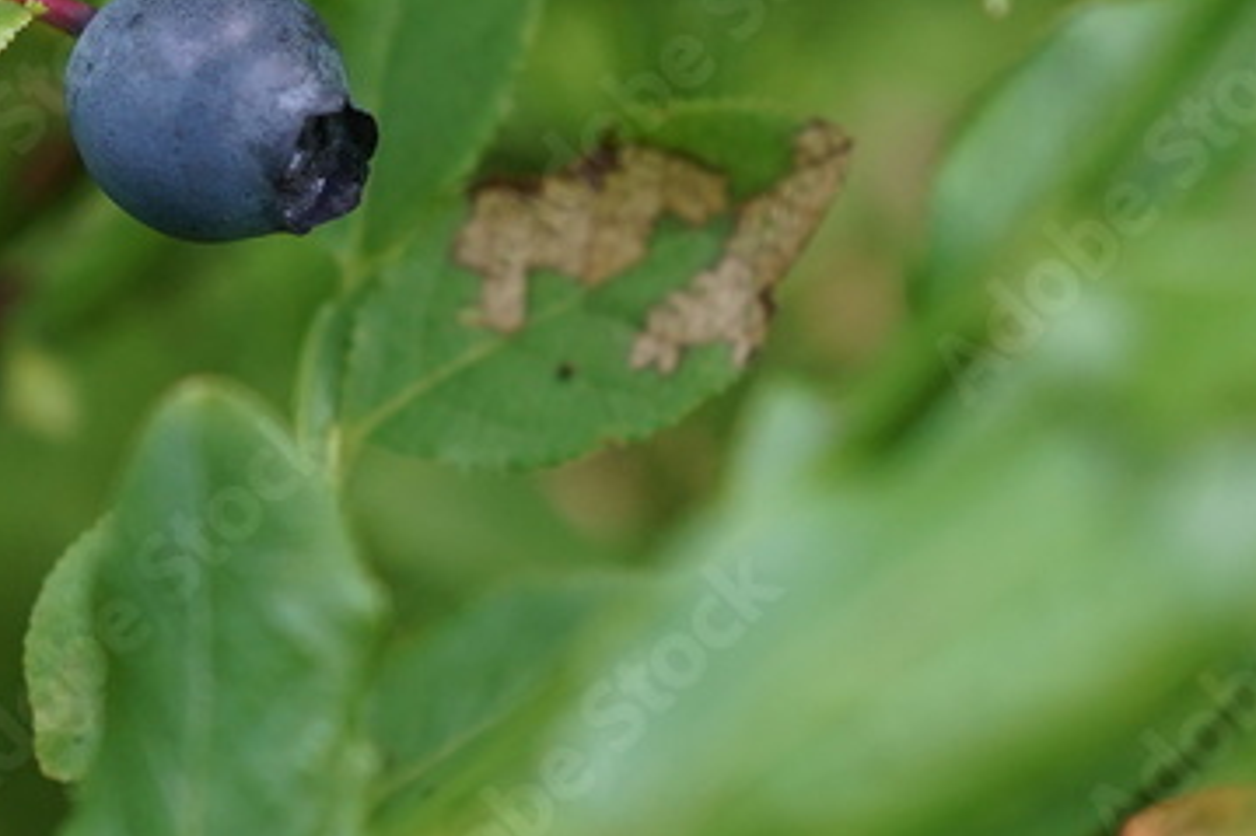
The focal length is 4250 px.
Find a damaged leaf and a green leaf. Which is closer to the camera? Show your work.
Damaged leaf: pixel (589, 292), depth ≈ 13.5 cm
Green leaf: pixel (208, 683), depth ≈ 10.9 cm
Comparison: 10.9 < 13.5
Answer: green leaf
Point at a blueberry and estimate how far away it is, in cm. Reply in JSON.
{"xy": [218, 110], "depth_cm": 12.0}
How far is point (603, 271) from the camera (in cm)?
13.5
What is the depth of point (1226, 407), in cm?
8.4
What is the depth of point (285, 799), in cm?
10.7
